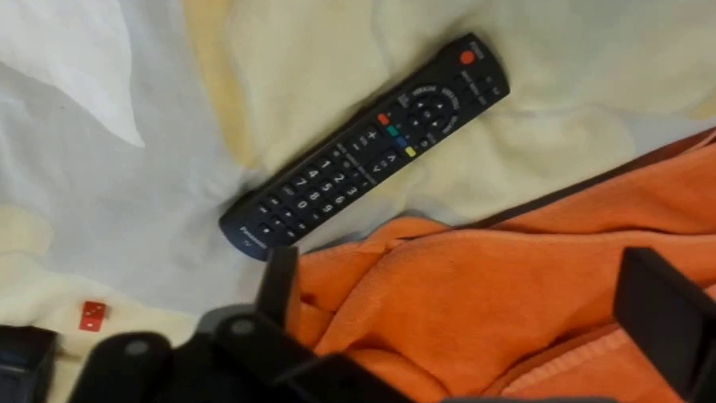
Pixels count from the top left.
* **approx. length of the black remote:** 0.21 metres
* **the black remote camera distance:** 0.37 metres
